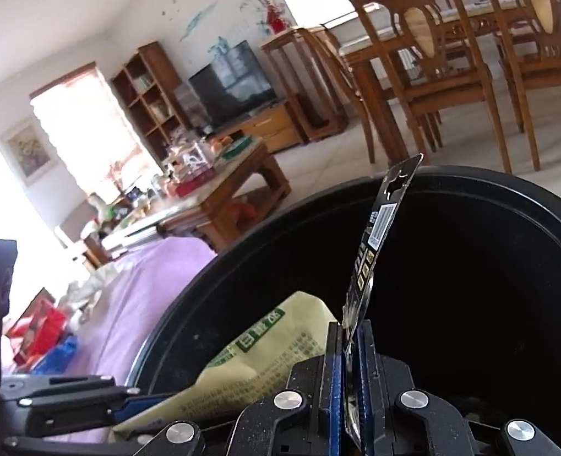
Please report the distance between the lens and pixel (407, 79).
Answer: Roughly 1453 mm from the viewpoint.
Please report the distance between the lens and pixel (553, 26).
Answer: Roughly 877 mm from the viewpoint.
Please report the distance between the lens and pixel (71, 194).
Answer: Roughly 3526 mm from the viewpoint.
